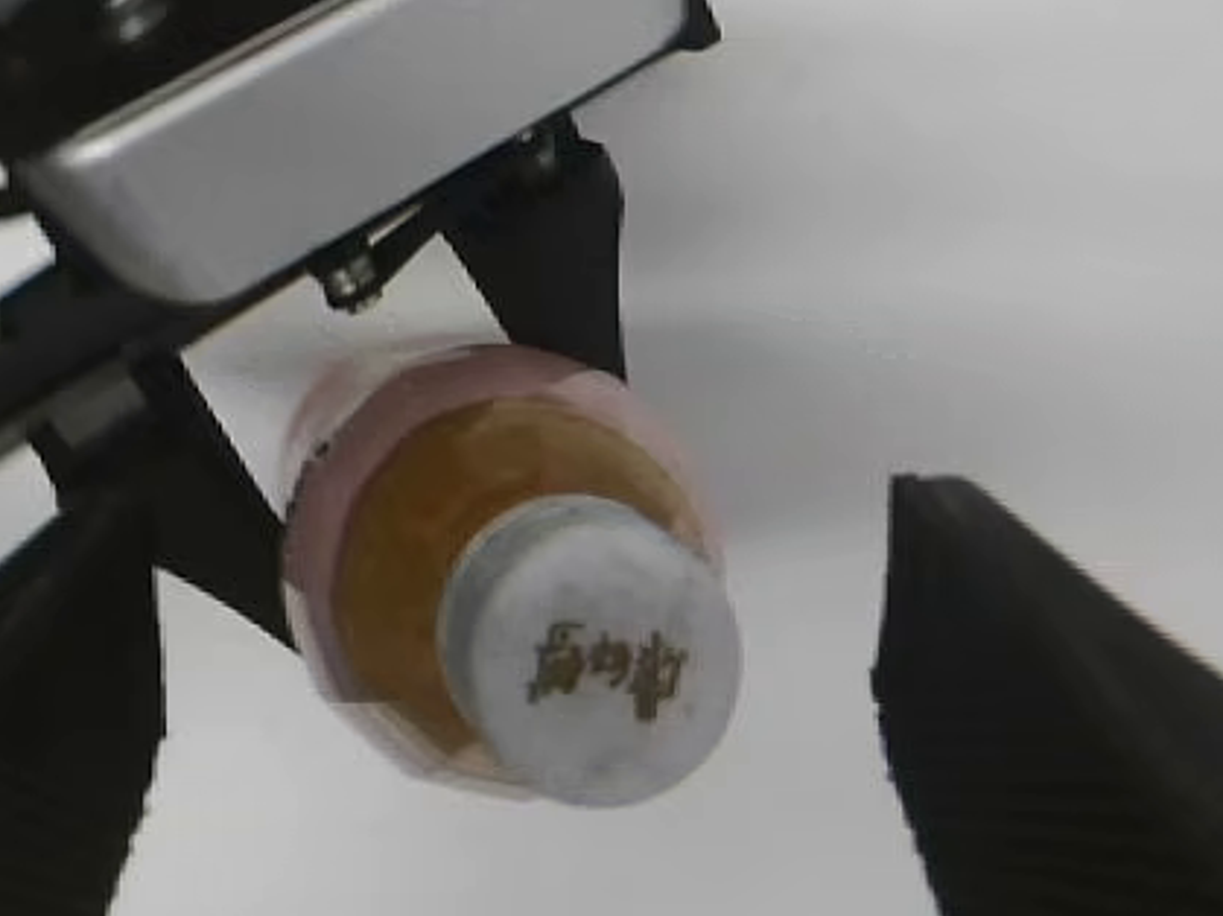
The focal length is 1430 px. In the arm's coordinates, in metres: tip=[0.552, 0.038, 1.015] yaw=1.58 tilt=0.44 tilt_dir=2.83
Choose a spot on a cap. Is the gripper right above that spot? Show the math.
Cap: pixel (585, 663)
Going straight down, the gripper lands at: (477, 518)
Offset right in the image ≈ 0.010 m
Offset up in the image ≈ -0.014 m
Image right, in the arm's axes = (cos(yaw), sin(yaw)) = (cos(1.58), sin(1.58)) = (-0.009, 1.000)
Image up, in the arm's axes = (-sin(yaw), cos(yaw)) = (-1.000, -0.009)
Move = offset right × image right + offset up × image up = 0.010 × (-0.009, 1.000) + (-0.014) × (-1.000, -0.009) = (0.014, 0.010) m
Goal = tip + move = (0.552, 0.038) + (0.014, 0.010) = (0.566, 0.048) m
Distance to move = √(0.014² + 0.010²) = 0.017 m
Lined up (within 0.02 m)? 0.017 < 0.02, so yes
